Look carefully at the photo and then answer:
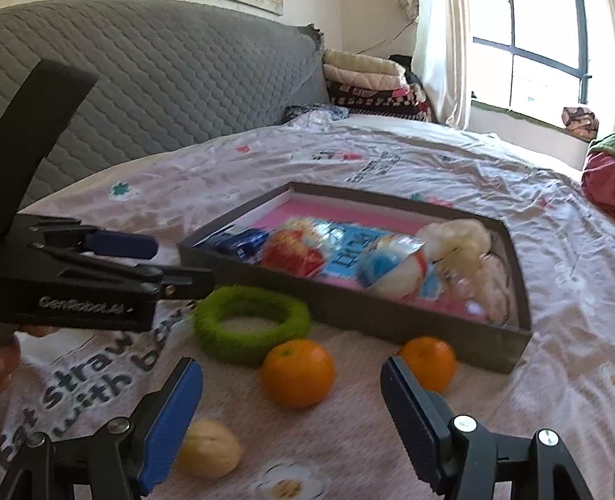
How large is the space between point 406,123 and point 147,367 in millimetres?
1672

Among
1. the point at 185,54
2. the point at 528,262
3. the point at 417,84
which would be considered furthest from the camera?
the point at 417,84

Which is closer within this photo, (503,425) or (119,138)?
(503,425)

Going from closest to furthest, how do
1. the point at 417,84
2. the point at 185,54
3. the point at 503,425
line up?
the point at 503,425
the point at 185,54
the point at 417,84

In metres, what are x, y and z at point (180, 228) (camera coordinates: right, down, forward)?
(-0.158, -0.030, 0.369)

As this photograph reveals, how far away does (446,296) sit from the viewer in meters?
0.21

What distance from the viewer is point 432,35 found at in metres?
2.01

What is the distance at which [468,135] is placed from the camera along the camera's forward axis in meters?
1.37

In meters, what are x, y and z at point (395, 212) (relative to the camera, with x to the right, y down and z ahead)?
(0.115, -0.051, 0.398)

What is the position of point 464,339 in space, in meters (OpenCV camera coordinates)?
(0.104, 0.057, 0.181)

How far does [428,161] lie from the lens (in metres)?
0.68

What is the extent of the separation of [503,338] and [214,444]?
182 millimetres

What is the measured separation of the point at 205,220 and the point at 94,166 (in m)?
0.51

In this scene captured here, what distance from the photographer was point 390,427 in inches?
5.65

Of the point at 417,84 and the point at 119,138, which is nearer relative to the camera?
the point at 119,138

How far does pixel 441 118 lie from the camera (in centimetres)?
225.3

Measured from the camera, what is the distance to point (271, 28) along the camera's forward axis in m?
1.26

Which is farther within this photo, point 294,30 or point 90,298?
point 294,30

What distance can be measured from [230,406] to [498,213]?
489 mm

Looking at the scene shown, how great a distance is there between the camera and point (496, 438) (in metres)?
0.06

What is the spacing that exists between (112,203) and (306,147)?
1.511 ft

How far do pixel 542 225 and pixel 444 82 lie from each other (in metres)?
2.32

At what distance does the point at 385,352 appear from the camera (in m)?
0.20
